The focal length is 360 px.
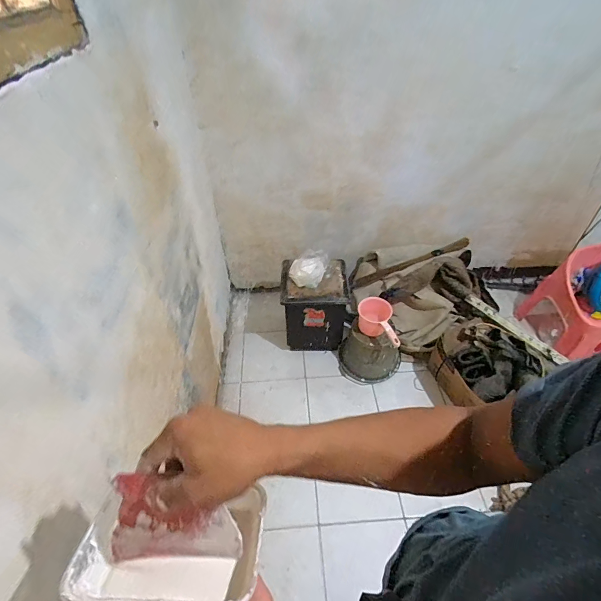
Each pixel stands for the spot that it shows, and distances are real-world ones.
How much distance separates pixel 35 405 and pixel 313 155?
1.312 metres

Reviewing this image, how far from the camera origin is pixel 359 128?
1.340 meters

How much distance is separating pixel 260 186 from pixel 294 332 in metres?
0.677

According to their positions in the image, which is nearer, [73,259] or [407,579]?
[407,579]

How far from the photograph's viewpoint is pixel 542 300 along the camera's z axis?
1.704 meters

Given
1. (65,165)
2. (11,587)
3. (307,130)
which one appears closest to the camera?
(11,587)

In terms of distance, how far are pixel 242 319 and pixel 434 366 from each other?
3.255 feet

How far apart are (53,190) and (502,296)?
1.972 m

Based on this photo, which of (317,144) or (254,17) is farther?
(317,144)

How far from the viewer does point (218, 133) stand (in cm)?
139.7

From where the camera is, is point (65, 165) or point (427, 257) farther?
point (427, 257)

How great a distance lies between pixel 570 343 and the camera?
1.466 m

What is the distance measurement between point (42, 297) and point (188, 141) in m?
1.118

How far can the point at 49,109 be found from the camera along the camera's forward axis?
52.6cm

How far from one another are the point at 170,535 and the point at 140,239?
66.9cm

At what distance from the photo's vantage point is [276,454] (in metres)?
0.310

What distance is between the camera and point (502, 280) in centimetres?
193.9

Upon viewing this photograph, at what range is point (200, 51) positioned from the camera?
1.203 meters

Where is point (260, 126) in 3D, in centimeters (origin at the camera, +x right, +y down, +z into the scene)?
(-15.5, -66.9, 137.5)

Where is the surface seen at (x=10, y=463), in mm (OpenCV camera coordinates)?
(-334, 188, 412)

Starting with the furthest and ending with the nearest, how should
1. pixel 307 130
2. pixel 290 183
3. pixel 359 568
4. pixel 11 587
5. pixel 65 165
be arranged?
pixel 290 183 > pixel 307 130 > pixel 359 568 > pixel 65 165 > pixel 11 587

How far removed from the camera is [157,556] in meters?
0.348

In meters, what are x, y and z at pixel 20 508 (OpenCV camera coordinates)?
(-0.329, 0.245, 0.421)
